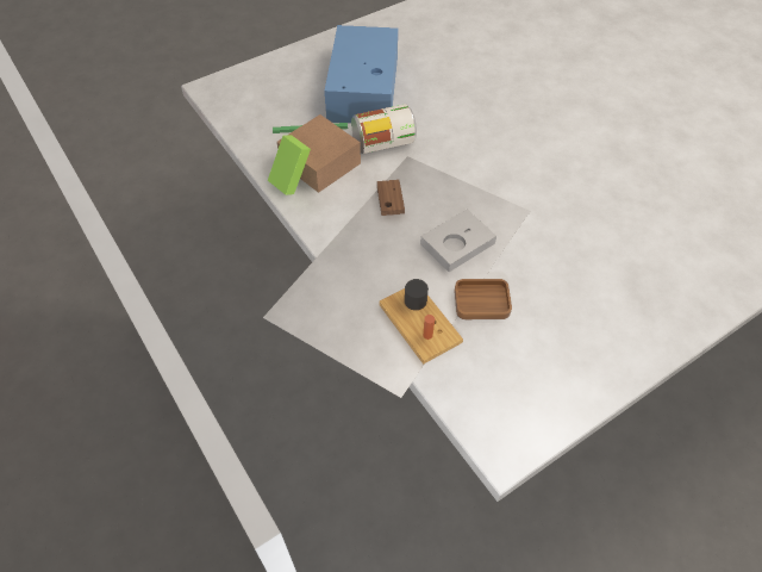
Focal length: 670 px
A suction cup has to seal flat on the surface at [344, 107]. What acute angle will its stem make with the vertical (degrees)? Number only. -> 90
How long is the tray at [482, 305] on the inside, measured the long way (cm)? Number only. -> 8
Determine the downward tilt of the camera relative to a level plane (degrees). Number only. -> 54
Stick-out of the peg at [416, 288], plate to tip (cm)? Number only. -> 4
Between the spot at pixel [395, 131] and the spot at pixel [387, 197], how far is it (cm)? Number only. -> 14
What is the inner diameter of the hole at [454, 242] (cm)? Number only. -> 4
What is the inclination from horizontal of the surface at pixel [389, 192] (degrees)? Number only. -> 0
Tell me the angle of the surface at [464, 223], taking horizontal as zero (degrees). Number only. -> 1
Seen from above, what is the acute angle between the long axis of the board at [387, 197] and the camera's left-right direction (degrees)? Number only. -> 83
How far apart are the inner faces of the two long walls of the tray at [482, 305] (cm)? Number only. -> 6
